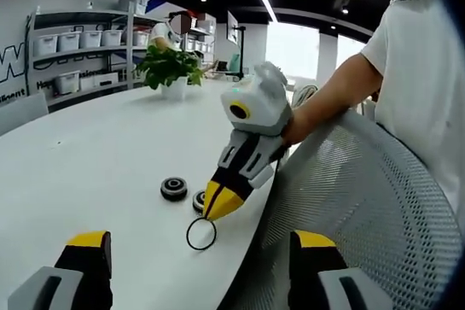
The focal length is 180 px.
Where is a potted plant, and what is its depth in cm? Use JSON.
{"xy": [166, 71], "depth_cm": 82.6}
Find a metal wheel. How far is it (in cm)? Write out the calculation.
Pixel: (174, 188)
Edges: (160, 189), (187, 189)
Apparent size = 187 - 160 = 27 px
Physical size ≈ 4.3 cm
Depth = focal length · physical size / apparent size = 180 · 4.3 / 27 = 28.7 cm
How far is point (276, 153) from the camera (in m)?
0.21
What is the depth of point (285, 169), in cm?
35.2
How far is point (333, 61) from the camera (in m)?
3.99
